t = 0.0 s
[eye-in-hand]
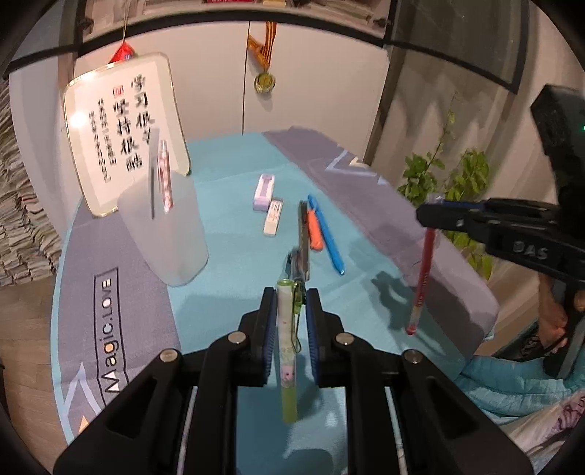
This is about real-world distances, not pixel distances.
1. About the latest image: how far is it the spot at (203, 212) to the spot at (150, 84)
0.244m.
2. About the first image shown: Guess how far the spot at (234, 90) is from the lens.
0.536m.
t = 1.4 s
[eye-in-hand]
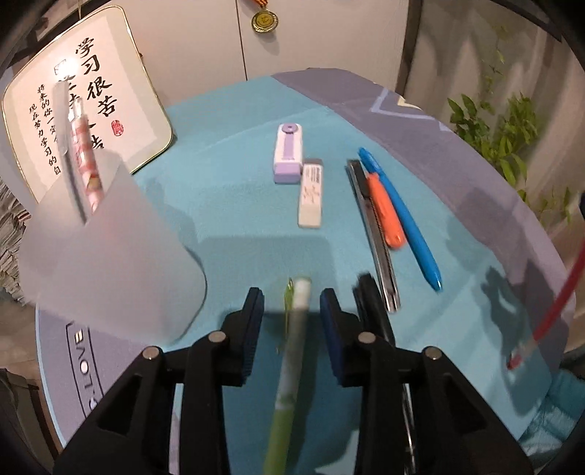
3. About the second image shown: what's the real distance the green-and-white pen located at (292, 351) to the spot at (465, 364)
0.114m.
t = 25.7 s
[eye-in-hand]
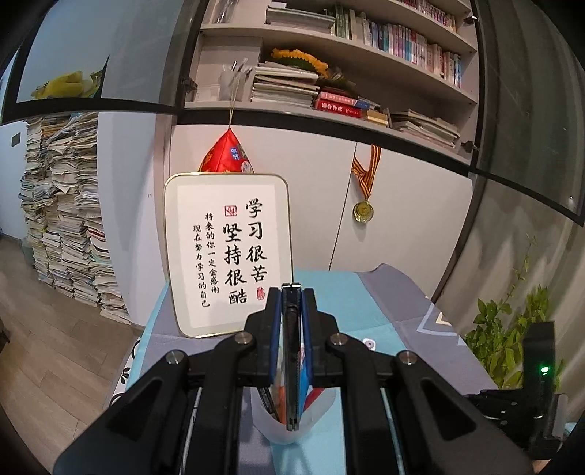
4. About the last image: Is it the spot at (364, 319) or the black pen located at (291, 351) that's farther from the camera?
The spot at (364, 319).
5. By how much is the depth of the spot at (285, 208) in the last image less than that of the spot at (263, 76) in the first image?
0.167m.
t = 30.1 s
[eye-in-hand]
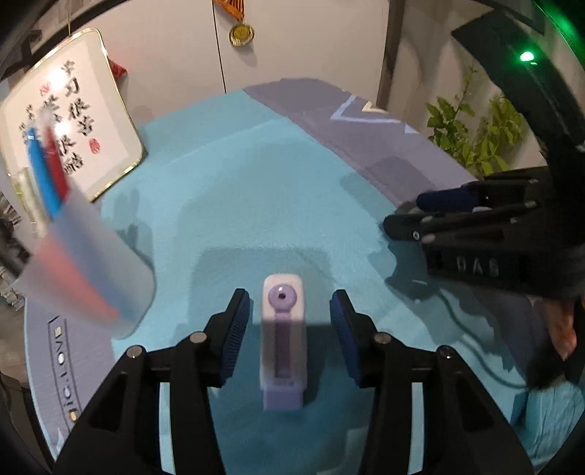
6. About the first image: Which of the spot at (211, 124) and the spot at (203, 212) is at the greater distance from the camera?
The spot at (211, 124).
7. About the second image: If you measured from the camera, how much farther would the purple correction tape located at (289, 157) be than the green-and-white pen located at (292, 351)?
0.063m.
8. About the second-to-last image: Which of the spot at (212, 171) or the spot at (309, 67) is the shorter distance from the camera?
The spot at (212, 171).
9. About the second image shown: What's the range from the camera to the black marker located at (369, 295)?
0.120m.
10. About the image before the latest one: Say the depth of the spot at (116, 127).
0.415m.
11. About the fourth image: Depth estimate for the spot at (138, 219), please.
0.173m.
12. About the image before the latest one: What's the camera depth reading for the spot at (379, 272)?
0.558m.
